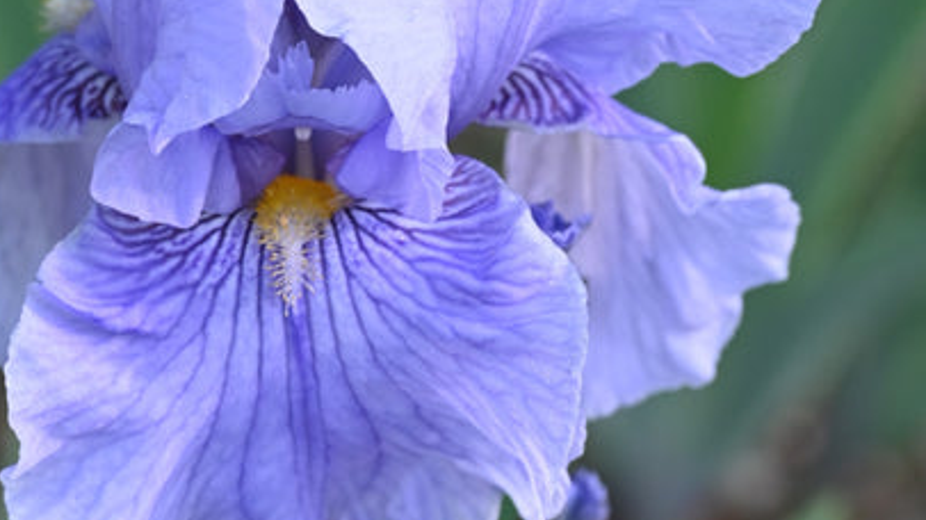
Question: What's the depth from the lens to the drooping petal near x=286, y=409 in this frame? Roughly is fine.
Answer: 14 inches.

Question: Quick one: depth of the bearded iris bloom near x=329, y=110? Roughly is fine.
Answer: 15 inches.

